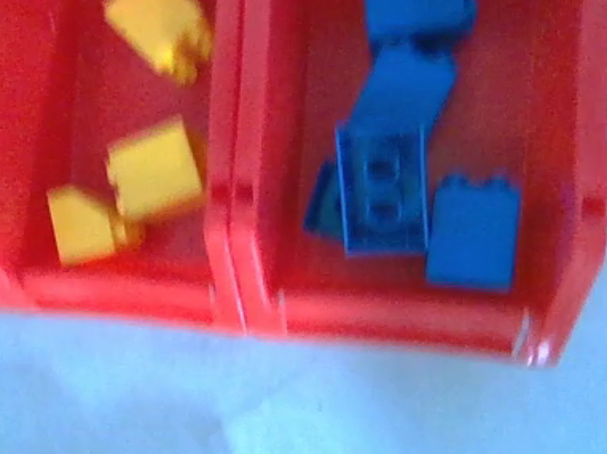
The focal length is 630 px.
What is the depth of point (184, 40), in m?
0.280
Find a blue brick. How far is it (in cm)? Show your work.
Position in the image: (473, 244)
Opposite edges: (468, 287), (479, 187)
Size in pixels = sqrt((479 - 468)^2 + (287 - 187)^2) = 101 px
True size ≈ 3.9 cm
Distance = focal length * true size / size in pixels = 630 * 3.9 / 101 = 24.3 cm
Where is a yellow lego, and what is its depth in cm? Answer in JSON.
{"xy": [158, 16], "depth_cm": 27.8}
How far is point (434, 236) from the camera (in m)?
0.245
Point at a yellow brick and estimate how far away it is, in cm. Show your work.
Position in the image: (91, 233)
Opposite edges: (87, 194), (103, 257)
Size in pixels = sqrt((103 - 87)^2 + (257 - 194)^2) = 65 px
True size ≈ 3.1 cm
Distance = focal length * true size / size in pixels = 630 * 3.1 / 65 = 30.0 cm
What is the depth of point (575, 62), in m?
0.195
